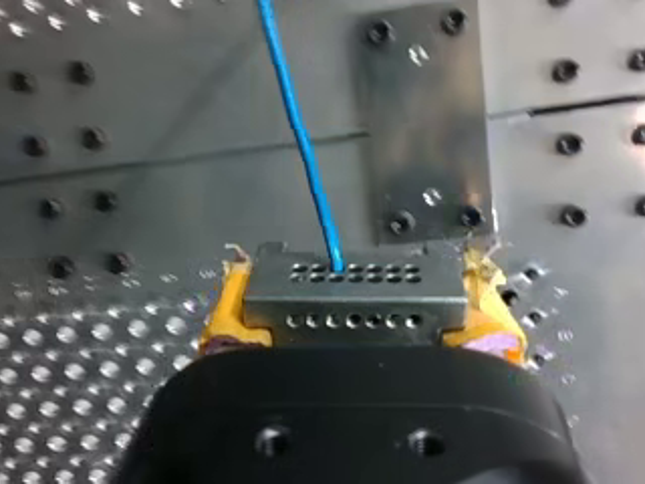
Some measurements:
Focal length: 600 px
[request] Which one is closer up, the point at [59, 206] or the point at [545, 89]? Reply in plain English.
[reply] Comparing the point at [59, 206] with the point at [545, 89], the nearer to the camera is the point at [545, 89].
[request] Compare the depth of the point at [297, 329] and the point at [73, 176]; which is closer to the camera? Reply in plain English.
[reply] Comparing the point at [297, 329] with the point at [73, 176], the nearer to the camera is the point at [297, 329].
[request] Is the point at [456, 202] less than 10 cm out from the lens?
[reply] no
